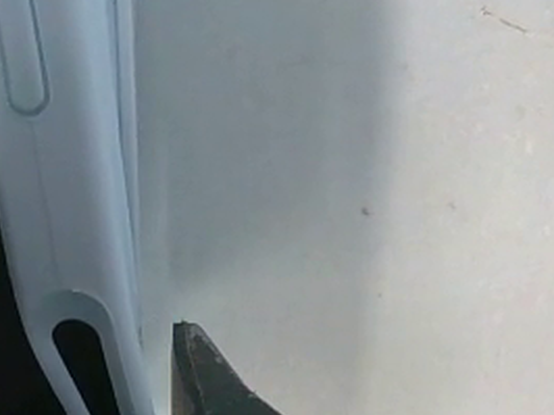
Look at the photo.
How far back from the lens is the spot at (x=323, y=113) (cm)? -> Close to 14.8cm.
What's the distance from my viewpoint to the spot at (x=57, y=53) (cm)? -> I'd say 7.7cm.
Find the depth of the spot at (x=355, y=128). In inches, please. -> Estimated at 5.8in.
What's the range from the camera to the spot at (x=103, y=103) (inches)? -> About 3.2in.
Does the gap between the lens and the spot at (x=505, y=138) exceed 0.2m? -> No.
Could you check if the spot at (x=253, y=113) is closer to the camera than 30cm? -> Yes.
